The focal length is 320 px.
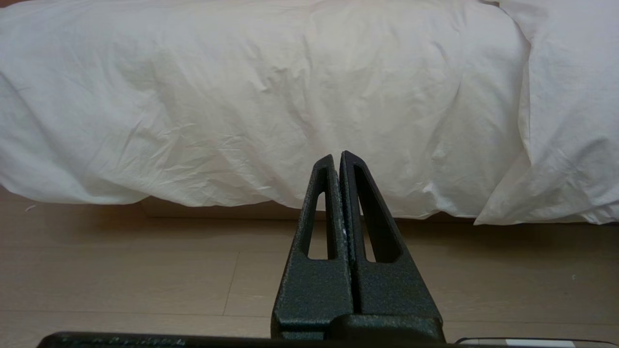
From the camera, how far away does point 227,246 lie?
0.928 meters

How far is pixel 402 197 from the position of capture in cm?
71.5

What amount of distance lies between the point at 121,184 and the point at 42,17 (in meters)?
0.409

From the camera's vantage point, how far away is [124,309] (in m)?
0.787

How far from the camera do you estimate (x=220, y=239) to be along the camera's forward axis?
951 mm

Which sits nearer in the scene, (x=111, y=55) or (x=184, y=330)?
(x=111, y=55)

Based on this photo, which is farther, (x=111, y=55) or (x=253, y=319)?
(x=253, y=319)

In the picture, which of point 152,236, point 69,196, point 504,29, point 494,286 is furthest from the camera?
point 152,236

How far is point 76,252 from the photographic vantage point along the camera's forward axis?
0.920 m

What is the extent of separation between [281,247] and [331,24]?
0.601 m

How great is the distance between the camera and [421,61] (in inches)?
24.83

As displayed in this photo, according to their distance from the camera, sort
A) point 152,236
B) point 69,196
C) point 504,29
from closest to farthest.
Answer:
1. point 504,29
2. point 69,196
3. point 152,236

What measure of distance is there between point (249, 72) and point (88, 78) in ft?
1.115

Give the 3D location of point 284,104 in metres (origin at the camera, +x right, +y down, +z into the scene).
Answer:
(-0.055, -0.154, 0.655)

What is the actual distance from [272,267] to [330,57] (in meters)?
0.565

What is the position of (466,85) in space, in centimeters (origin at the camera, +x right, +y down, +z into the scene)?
(31.2, -18.6, 62.8)

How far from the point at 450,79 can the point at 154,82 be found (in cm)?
60.5

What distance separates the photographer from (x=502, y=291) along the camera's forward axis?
0.813m

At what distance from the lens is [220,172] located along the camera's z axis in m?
0.715

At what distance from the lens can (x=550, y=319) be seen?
0.757 meters

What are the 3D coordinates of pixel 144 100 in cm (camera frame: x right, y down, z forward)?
(-35.1, -16.4, 66.1)

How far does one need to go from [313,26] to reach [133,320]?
2.645 ft

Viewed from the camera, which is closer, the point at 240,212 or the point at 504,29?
the point at 504,29
